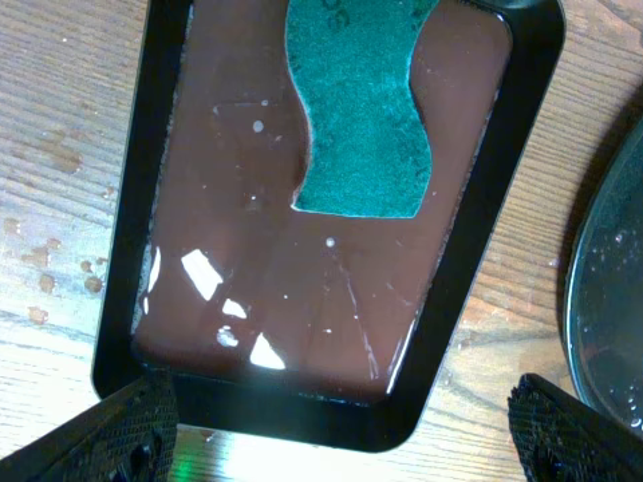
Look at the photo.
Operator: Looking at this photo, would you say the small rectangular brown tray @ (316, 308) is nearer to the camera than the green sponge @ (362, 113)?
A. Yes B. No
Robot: B
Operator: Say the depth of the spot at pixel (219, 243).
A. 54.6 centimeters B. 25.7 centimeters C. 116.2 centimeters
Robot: B
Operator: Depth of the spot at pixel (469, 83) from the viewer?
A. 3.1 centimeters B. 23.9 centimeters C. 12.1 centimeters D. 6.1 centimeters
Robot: B
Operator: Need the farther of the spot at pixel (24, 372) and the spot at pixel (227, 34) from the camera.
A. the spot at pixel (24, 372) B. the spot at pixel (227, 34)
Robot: A
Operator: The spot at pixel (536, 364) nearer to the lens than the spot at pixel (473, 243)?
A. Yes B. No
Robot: B
